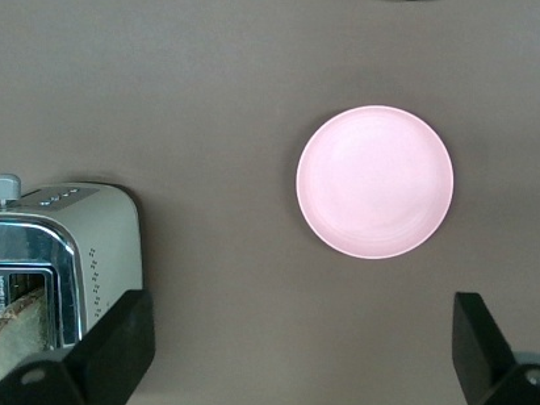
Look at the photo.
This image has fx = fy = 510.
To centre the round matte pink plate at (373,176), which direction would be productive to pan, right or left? right
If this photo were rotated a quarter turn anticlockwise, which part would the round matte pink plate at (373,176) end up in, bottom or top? top
